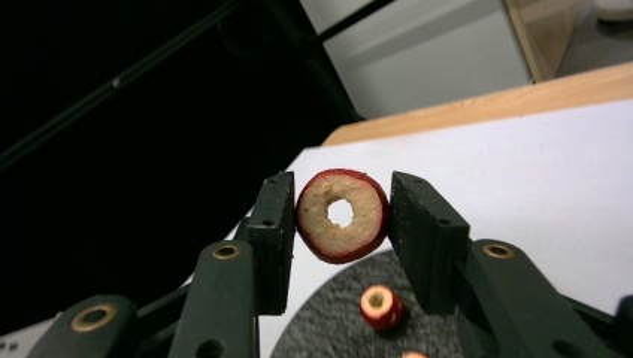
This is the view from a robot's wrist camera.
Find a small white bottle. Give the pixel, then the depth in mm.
not visible
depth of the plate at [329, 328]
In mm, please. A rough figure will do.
approx. 263 millimeters
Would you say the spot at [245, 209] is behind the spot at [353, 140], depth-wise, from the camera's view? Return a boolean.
true
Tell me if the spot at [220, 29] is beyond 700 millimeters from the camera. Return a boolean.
true
